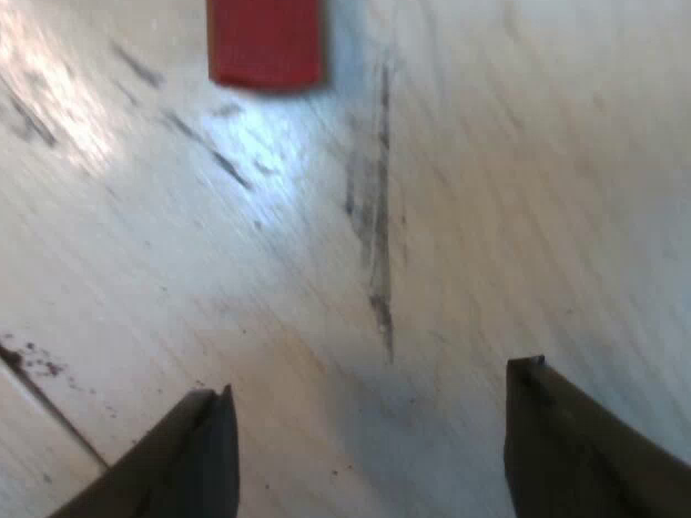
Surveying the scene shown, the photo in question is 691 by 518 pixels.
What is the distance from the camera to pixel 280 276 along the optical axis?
168mm

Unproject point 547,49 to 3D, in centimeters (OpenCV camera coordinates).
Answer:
(4.7, -4.9, 15.8)

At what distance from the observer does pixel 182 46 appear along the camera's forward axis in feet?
0.515

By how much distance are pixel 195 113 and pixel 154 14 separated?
0.075 feet

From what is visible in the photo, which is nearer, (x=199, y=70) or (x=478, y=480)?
(x=199, y=70)

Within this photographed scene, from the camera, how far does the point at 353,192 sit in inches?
6.48

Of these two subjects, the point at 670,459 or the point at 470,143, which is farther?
the point at 470,143

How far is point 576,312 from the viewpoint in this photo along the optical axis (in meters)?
0.171

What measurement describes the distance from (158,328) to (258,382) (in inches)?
1.12

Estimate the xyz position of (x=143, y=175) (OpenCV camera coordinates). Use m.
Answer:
(-0.048, -0.020, 0.163)

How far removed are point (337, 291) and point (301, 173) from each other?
31mm

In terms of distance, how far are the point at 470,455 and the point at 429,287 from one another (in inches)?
1.84

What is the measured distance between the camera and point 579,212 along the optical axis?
0.166m

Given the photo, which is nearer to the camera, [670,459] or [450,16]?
[670,459]

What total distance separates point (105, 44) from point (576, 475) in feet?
0.436

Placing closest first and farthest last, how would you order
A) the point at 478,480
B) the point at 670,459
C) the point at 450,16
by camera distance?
1. the point at 670,459
2. the point at 450,16
3. the point at 478,480

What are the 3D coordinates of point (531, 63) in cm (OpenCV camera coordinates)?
(4.3, -4.5, 15.9)

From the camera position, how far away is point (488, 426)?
0.579 ft

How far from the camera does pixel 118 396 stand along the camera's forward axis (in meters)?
0.173

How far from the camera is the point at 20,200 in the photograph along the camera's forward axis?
16.4cm

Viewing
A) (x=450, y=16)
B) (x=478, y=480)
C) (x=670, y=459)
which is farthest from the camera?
(x=478, y=480)

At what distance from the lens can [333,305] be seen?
6.69 inches

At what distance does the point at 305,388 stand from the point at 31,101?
0.095 metres
